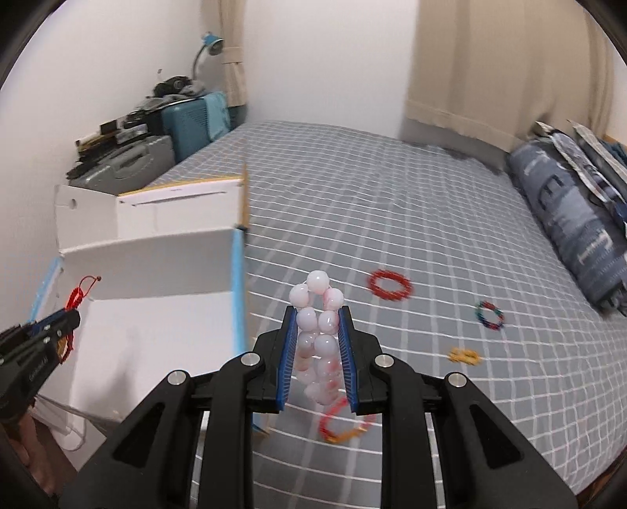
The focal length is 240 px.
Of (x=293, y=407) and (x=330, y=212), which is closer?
(x=293, y=407)

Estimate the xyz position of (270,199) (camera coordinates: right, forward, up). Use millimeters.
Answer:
(-133, 622, 147)

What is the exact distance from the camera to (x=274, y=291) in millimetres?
375

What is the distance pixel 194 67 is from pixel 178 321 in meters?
1.389

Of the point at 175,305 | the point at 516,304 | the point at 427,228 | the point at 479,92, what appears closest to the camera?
the point at 175,305

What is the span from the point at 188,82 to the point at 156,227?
861 mm

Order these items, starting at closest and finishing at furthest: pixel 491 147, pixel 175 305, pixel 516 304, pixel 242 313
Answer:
1. pixel 242 313
2. pixel 175 305
3. pixel 516 304
4. pixel 491 147

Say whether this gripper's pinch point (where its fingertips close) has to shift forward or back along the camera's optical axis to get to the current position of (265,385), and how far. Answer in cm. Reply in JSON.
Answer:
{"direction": "back", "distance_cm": 6.3}

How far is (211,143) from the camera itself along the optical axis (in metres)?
1.008

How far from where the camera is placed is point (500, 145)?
2.520 ft

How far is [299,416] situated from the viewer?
0.235m

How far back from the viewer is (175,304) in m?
0.330

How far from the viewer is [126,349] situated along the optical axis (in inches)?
9.98

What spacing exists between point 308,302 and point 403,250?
410 millimetres

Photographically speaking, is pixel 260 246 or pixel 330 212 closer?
pixel 260 246

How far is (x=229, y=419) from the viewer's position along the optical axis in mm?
47

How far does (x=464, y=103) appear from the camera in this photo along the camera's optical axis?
72.8 centimetres

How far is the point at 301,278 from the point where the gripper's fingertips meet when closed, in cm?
27.7

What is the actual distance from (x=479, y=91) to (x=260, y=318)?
112.5 centimetres

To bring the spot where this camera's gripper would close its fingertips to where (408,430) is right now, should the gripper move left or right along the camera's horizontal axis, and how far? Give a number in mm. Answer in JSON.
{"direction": "right", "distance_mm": 20}

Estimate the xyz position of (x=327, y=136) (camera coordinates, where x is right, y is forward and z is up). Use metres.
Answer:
(0.033, 1.001, 0.536)

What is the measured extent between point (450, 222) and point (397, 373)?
0.658m

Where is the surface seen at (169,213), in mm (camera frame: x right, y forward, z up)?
(-340, 465, 94)

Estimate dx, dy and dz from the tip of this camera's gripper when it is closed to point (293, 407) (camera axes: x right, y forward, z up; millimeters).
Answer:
(-32, 114, -143)

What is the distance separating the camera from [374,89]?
0.927 m

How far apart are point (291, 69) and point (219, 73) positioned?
1.344 ft

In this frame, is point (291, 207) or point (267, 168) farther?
point (267, 168)
